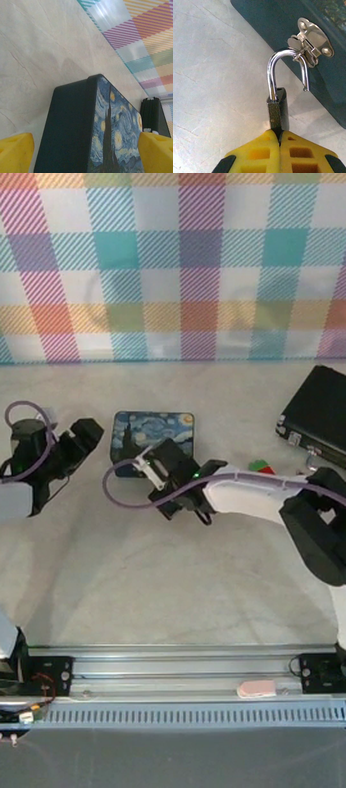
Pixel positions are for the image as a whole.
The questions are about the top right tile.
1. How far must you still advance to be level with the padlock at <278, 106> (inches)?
0.2 in.
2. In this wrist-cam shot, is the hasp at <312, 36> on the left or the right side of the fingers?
Right.
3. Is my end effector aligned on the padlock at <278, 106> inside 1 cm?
No.
